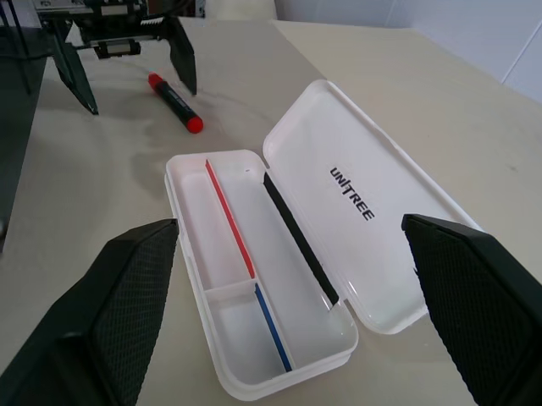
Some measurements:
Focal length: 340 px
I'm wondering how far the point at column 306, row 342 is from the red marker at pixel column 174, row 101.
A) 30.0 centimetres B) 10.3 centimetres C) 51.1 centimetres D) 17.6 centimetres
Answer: A
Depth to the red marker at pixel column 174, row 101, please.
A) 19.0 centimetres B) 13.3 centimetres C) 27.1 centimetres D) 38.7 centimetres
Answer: D
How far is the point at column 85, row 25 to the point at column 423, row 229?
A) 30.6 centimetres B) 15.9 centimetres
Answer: A
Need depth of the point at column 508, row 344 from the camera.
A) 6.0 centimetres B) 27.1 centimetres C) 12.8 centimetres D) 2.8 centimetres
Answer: A
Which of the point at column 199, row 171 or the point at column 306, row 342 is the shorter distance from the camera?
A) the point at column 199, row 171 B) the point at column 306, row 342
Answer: B
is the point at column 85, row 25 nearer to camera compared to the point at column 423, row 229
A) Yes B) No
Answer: B
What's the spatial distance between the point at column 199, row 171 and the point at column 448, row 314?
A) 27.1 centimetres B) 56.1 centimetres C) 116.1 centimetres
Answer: A
